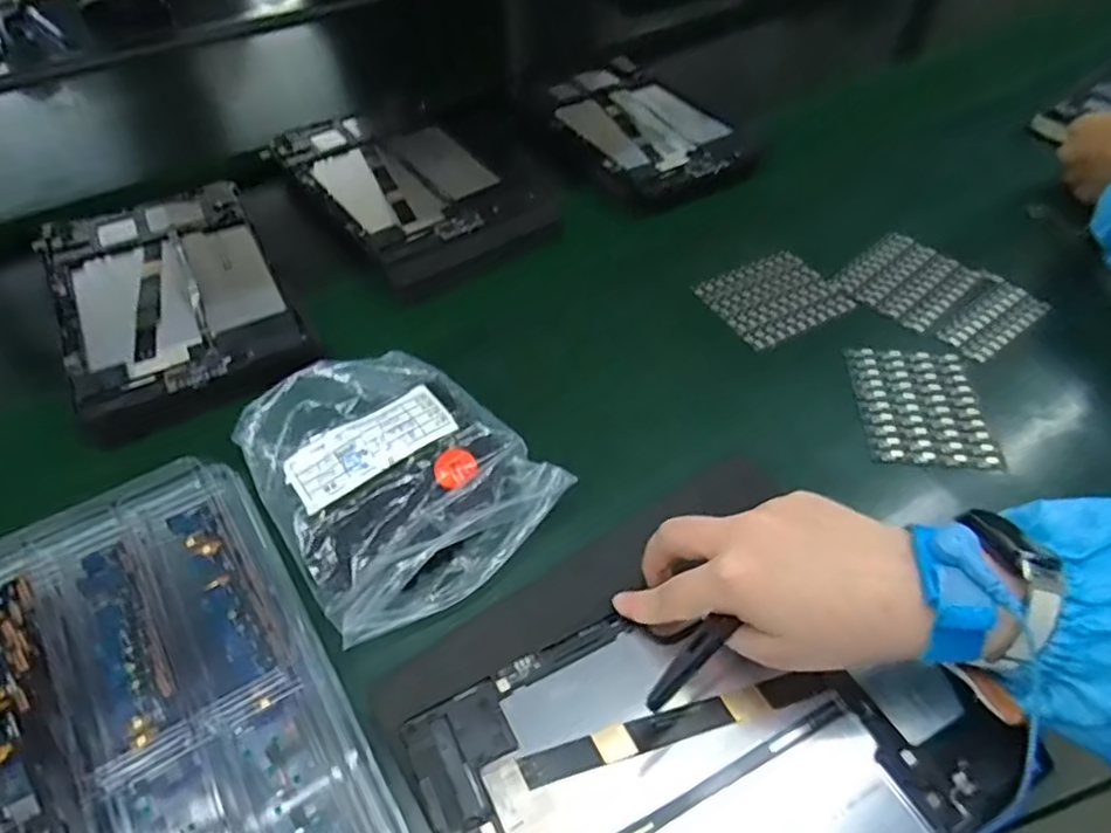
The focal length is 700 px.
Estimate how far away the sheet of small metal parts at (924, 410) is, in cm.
47.1
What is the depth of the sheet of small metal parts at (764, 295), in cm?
53.7
